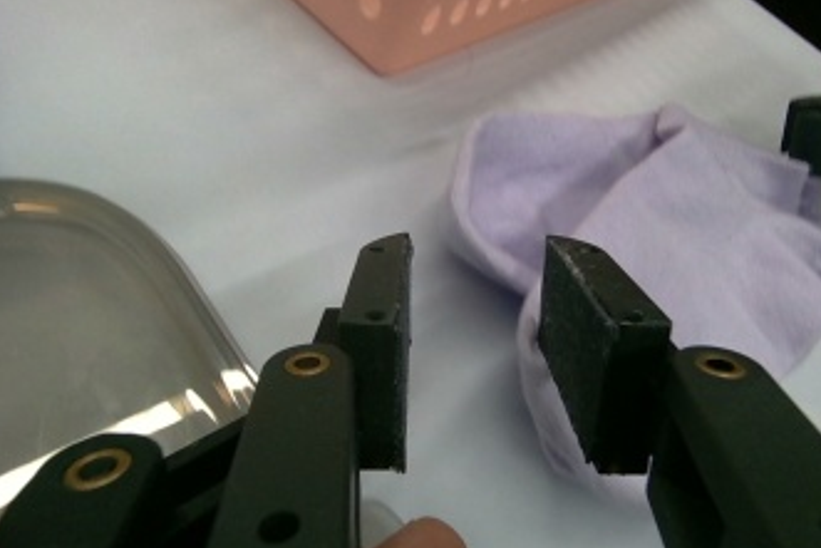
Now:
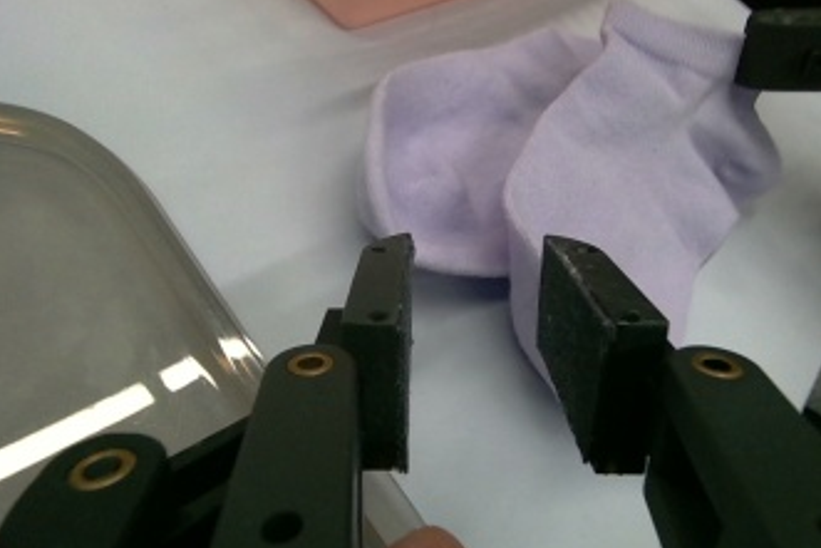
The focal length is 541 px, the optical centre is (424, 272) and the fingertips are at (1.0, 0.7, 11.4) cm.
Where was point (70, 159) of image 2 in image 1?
[103, 235]
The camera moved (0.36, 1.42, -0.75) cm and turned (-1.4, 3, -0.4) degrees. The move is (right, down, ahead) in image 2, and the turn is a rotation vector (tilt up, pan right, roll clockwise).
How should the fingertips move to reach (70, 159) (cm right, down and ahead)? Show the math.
Match in image 1: (103, 235)
Lens distortion: small
Without the rotation = (103, 235) rotated by (1.4, -3, 0.4) degrees = (63, 218)
Shift in y = 218 - 159 = 59 px
Pixels from centre = 218 - 272 = -54 px
Depth = (focal length · move down - pixels from centre · move ahead) / shift = (541 · 1.42 - (-54) · (-0.75)) / 59 = (768.22 - 40.5) / 59 = 727.72 / 59 = 12.3 cm
Right of the camera = (x - centre x) · depth / focal length = (70 - 424) · 12.3 / 541 = -8.0 cm
Down from the camera = (y - centre y) · depth / focal length = (159 - 272) · 12.3 / 541 = -2.6 cm
From the fingertips = (right, down, depth) - fingertips = (-8.0, -2.6, 12.3) - (1.0, 0.7, 11.4) = (-9.0, -3.3, 0.9) cm
Between the fingers? no
